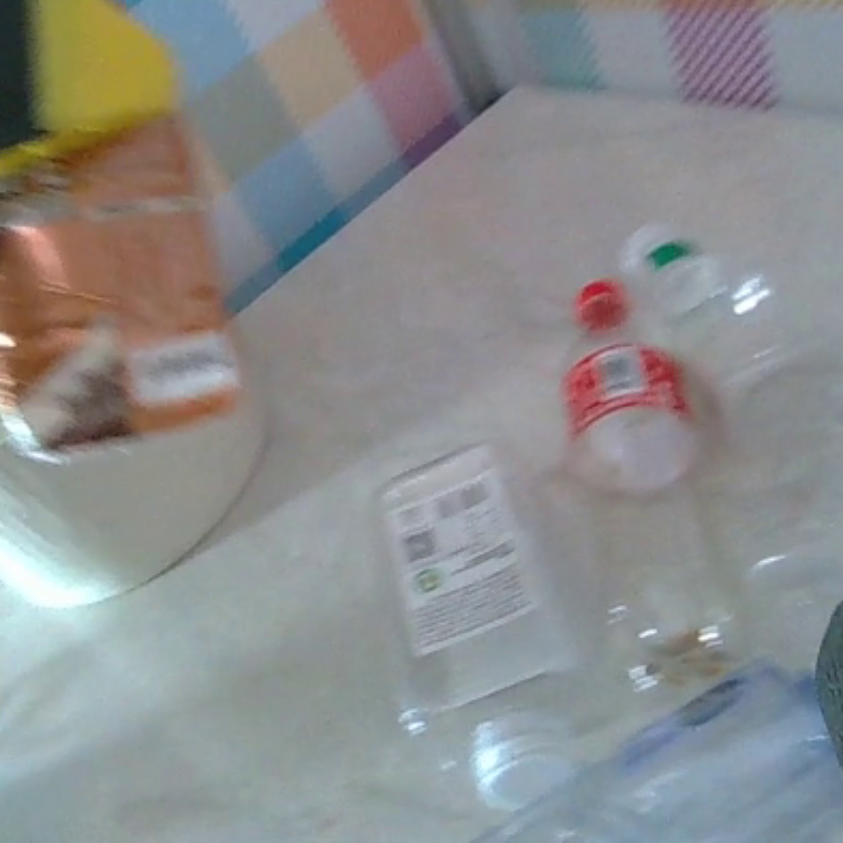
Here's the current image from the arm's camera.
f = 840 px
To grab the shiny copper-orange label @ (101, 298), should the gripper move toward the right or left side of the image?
left

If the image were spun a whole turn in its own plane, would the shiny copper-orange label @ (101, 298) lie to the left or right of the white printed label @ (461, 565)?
left

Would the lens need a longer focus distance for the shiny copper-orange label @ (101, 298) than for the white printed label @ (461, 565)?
no

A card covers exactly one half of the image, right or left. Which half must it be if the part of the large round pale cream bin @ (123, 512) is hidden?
left

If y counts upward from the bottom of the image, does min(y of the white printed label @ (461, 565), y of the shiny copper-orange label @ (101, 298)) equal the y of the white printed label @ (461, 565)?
yes

